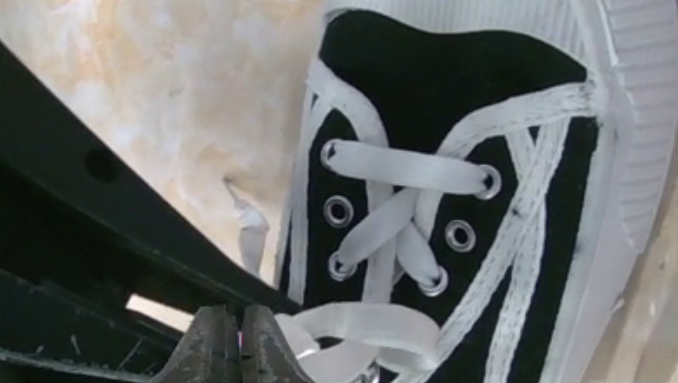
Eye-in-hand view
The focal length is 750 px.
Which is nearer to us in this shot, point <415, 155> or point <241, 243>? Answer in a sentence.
It's point <415, 155>.

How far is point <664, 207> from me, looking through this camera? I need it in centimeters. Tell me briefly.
Looks like 20.8 cm.

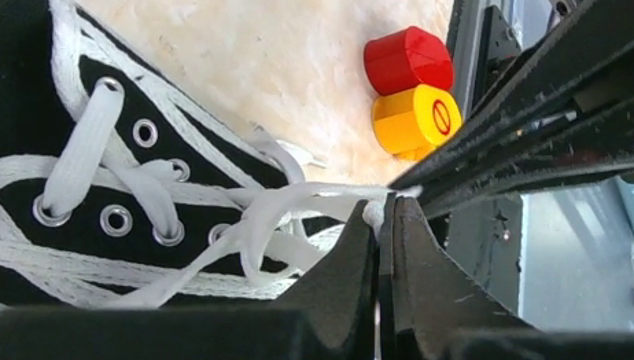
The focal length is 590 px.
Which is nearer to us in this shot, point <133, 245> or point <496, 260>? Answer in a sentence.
It's point <133, 245>.

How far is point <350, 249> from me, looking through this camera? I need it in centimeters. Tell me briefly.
Looks like 10.7 cm.

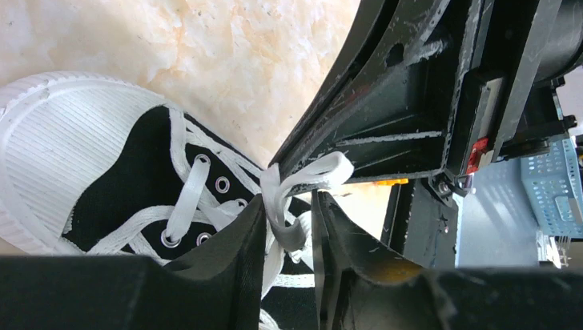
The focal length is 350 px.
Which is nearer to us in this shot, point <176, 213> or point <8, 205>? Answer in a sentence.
It's point <8, 205>.

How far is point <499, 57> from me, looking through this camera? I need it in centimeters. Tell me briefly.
Looks like 13.0 cm.

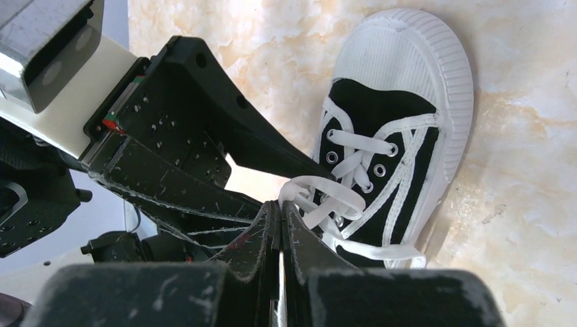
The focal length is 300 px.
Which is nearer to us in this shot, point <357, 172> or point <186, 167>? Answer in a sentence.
It's point <186, 167>.

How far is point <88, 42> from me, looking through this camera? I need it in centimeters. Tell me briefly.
Looks like 12.1 cm.

